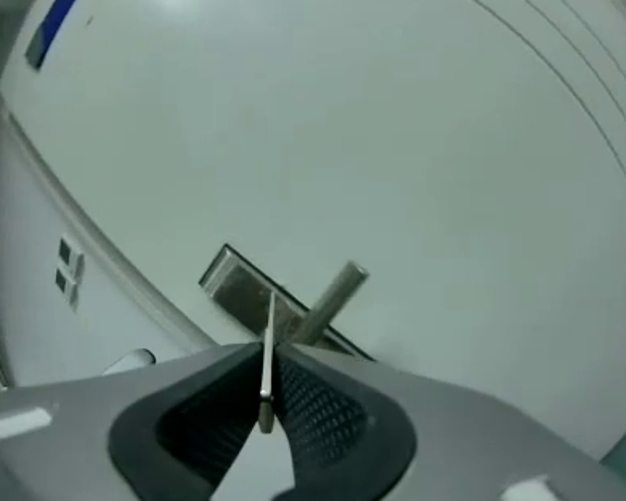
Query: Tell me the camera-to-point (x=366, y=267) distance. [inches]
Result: 11 inches
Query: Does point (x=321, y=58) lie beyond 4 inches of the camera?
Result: yes
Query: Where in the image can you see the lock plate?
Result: (x=231, y=281)
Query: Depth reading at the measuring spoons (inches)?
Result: I can't see the measuring spoons here.
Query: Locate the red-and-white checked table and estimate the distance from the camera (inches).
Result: I can't spot any red-and-white checked table.
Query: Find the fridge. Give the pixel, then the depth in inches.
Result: I can't spot any fridge.
